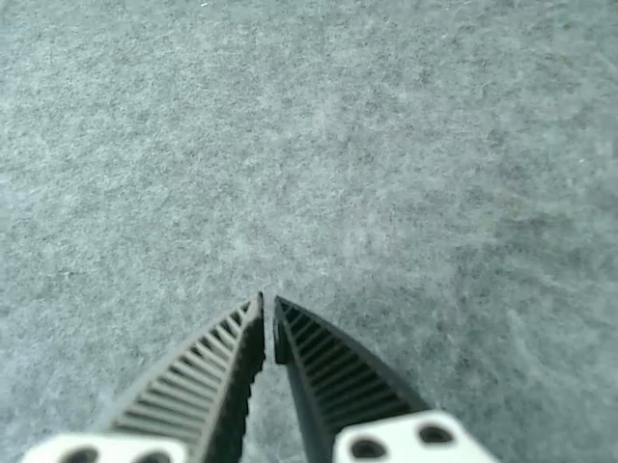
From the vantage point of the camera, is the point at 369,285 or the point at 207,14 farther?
the point at 207,14

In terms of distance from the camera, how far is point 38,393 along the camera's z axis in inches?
7.38

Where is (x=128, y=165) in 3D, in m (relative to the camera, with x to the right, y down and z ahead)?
(-0.092, -0.036, 0.223)

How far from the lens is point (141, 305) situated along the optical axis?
0.20 meters

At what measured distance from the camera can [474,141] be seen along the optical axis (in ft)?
0.66

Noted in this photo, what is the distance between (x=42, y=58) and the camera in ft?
0.85

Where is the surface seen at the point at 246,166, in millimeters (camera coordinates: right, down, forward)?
(-30, -34, 213)

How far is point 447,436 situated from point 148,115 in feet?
0.71

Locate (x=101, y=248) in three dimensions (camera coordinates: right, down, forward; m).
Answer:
(-0.099, 0.006, 0.209)

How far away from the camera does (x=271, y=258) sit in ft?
0.64

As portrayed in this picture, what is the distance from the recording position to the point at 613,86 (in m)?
0.20

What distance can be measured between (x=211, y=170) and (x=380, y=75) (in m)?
0.10

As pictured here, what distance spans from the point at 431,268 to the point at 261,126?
10.8 cm

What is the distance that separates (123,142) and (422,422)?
20.9 cm

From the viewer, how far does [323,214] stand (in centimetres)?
19.8

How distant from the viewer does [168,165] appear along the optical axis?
0.723 feet

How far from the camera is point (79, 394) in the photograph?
183 millimetres

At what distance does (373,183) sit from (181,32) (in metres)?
0.15

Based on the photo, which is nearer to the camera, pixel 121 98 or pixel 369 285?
pixel 369 285

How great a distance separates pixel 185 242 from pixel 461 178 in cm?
12.9
